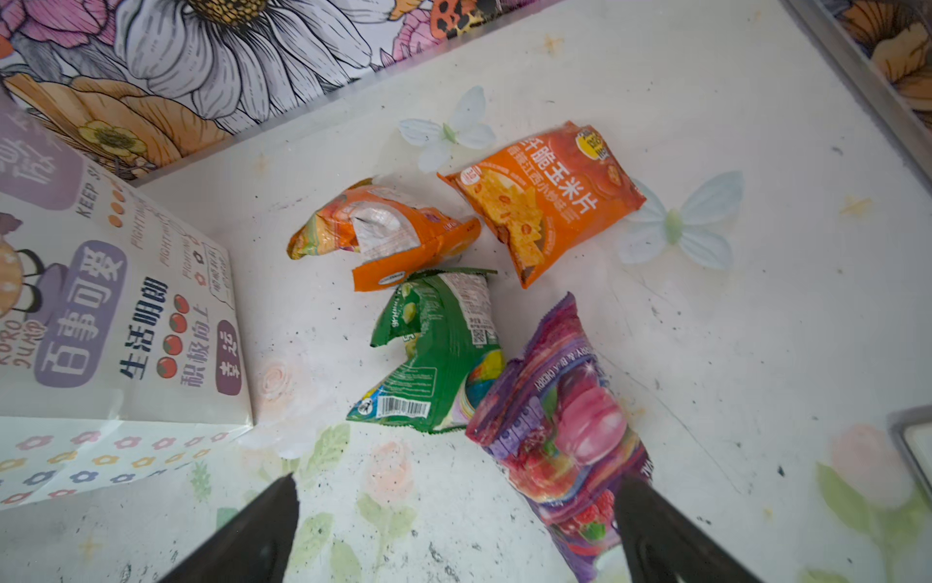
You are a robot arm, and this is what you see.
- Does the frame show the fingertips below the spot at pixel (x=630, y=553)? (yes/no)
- no
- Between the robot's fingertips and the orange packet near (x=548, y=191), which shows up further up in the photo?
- the orange packet near (x=548, y=191)
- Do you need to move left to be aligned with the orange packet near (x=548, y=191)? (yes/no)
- no
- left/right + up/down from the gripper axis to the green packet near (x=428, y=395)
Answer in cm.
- left: 1.7 centimeters, then down: 6.0 centimeters
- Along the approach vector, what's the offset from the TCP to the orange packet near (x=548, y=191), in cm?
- approx. 22.7 centimeters
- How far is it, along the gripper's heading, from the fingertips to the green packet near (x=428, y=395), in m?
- approx. 0.110 meters
